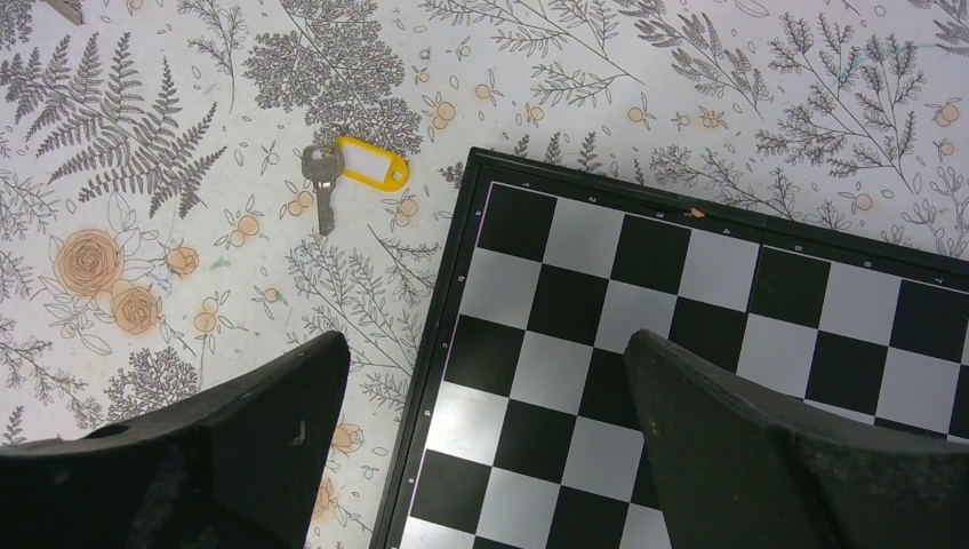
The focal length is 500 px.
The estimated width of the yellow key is 0.8 in.
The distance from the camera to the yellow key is 11.2 in.
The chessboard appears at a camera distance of 9.9 in.
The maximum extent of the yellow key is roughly 1.6 in.
